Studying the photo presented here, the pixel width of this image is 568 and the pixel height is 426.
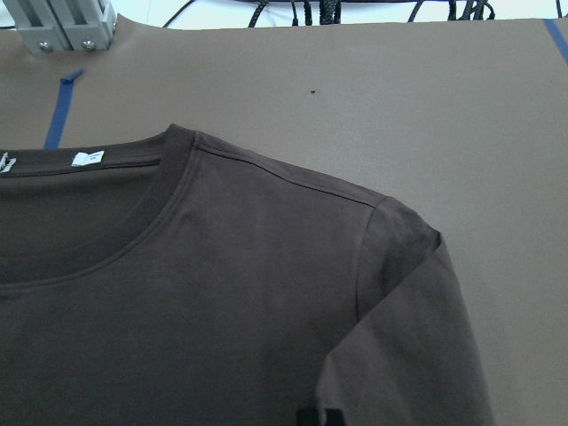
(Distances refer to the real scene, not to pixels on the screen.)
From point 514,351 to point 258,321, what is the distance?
0.14 meters

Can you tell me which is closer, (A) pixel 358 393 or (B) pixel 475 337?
(A) pixel 358 393

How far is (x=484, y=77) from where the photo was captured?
0.33 m

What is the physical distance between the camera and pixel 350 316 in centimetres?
22.8

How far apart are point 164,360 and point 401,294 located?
5.14 inches

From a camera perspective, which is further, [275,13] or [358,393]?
[275,13]

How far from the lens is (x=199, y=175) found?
275 mm

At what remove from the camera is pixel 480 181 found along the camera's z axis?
0.28m

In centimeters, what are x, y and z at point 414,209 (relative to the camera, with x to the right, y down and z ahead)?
(8.3, -0.2, 26.5)

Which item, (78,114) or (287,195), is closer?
(287,195)

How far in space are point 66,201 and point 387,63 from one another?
0.26 meters

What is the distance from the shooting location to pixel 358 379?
7.93 inches

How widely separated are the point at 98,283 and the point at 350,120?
0.657 feet

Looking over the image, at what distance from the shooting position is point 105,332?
221 mm

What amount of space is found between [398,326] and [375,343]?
0.051 feet

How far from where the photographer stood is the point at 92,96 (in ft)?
1.01

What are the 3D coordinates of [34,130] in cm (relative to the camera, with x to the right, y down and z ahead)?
(-17.8, -5.7, 29.1)

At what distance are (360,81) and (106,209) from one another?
20.9cm

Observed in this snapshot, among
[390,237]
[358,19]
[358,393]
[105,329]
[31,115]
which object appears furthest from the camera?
[358,19]

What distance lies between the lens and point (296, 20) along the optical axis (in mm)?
441

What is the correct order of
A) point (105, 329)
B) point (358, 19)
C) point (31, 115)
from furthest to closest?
point (358, 19) → point (31, 115) → point (105, 329)

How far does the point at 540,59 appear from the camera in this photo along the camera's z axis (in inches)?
13.35

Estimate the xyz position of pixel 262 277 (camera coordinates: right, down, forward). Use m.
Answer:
(-0.013, 0.038, 0.239)
